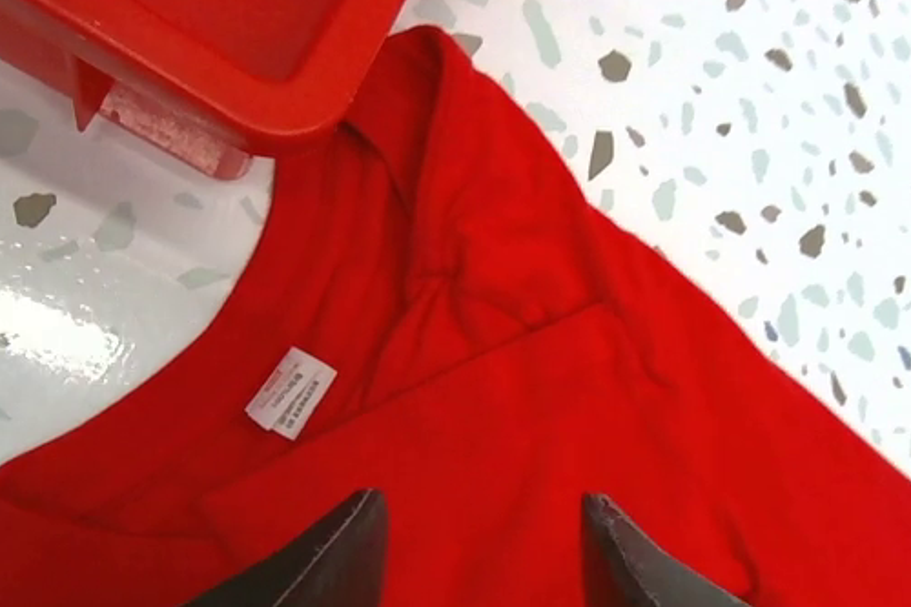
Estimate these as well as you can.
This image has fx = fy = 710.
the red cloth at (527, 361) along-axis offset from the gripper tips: 10.8cm.
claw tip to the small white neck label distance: 10.9cm.
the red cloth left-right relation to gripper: Right.
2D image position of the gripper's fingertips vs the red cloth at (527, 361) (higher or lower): Lower.
